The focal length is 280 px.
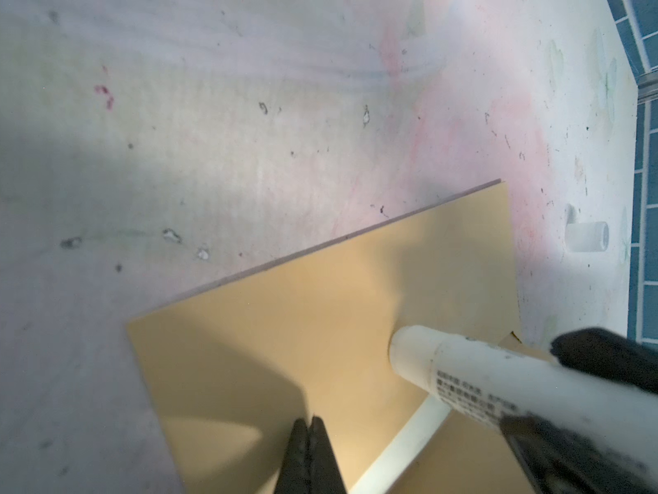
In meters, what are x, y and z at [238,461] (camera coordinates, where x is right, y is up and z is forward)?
(-0.028, -0.063, 0.080)

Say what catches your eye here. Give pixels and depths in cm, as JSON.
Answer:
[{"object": "mustard-yellow envelope", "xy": [306, 320], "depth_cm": 9.7}, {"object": "white glue stick", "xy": [477, 376], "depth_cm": 9.0}, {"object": "small white cap", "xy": [586, 236], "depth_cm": 27.5}, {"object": "white strip", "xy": [404, 445], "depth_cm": 12.9}]

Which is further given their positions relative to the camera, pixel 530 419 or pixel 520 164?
pixel 520 164

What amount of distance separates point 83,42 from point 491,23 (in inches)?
8.76

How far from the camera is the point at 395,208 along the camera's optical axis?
0.131m

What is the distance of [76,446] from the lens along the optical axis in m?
0.057

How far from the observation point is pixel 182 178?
0.075 metres

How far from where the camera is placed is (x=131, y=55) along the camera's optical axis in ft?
0.229

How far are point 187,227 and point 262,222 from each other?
2.3 centimetres

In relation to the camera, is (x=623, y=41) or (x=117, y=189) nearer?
(x=117, y=189)

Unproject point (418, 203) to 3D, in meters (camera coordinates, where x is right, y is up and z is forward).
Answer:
(0.043, 0.019, 0.142)

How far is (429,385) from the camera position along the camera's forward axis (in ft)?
0.347

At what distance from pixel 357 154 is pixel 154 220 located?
0.080m

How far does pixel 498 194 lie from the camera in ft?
0.641

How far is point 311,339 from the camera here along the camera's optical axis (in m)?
0.098

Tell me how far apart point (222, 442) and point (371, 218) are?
9.3 centimetres

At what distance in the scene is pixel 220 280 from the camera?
80mm

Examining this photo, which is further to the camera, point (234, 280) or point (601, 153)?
point (601, 153)
